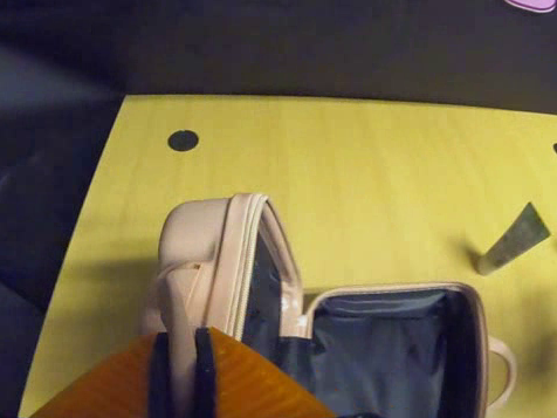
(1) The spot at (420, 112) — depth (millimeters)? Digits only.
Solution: 704
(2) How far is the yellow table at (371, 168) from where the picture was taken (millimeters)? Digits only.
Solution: 619
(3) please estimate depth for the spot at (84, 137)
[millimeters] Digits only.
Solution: 644
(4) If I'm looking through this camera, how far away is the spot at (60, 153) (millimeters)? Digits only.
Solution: 624
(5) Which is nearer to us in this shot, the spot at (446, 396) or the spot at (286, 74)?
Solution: spot at (446, 396)
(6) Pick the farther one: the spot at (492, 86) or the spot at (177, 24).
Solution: spot at (492, 86)
